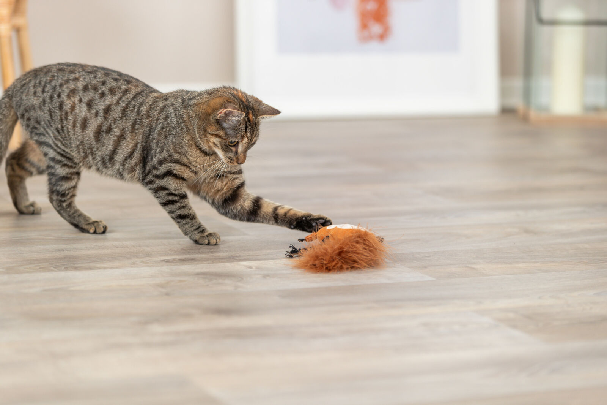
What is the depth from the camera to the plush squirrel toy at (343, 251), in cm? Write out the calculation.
Edges: (285, 254), (386, 244)
True size parallel to the image plane ≈ 14.2 cm
Size in the image = √((386 - 285)² + (254 - 244)²) = 101 px
Focal length ≈ 1570 px
Depth = focal length · true size / size in the image = 1570 · 14.2 / 101 = 220.7 cm
